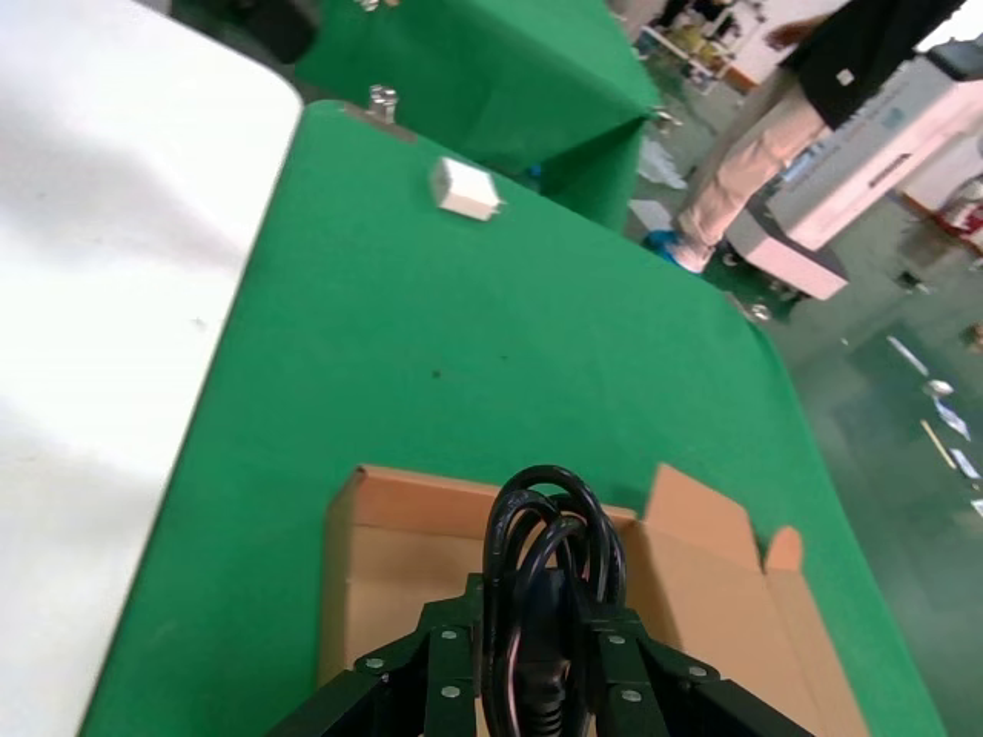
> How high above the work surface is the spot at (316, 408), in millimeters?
0 mm
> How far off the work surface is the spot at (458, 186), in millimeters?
23 mm
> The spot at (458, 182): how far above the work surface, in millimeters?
24 mm
